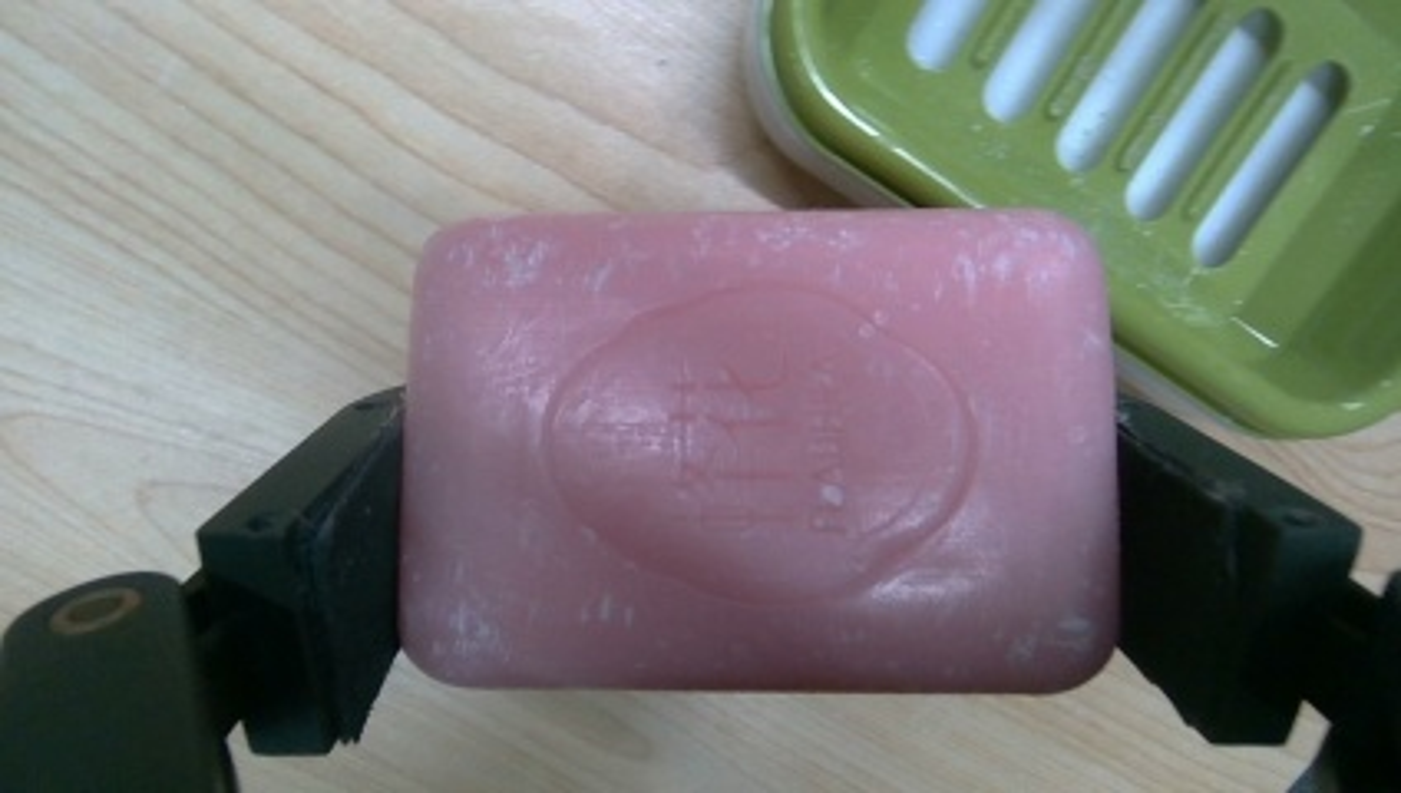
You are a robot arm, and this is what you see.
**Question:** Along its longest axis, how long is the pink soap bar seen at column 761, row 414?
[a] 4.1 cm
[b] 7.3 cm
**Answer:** [b]

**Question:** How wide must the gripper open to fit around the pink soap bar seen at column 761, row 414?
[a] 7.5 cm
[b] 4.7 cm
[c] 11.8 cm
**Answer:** [b]

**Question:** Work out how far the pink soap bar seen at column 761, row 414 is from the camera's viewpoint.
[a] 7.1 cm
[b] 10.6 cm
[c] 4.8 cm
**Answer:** [a]

